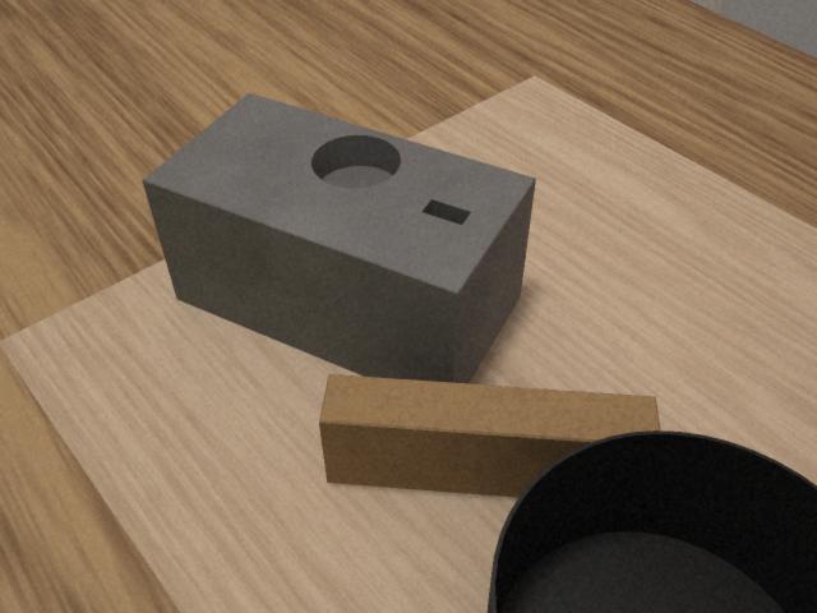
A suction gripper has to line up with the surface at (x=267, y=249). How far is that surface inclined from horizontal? Around 90°
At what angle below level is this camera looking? Around 46°
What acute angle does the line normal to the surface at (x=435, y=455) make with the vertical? Around 90°
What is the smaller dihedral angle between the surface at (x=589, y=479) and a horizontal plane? Around 89°
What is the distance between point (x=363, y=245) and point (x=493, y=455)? Around 10 cm
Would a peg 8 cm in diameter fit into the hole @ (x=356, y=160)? No
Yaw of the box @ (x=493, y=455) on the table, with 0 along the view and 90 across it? Around 84°
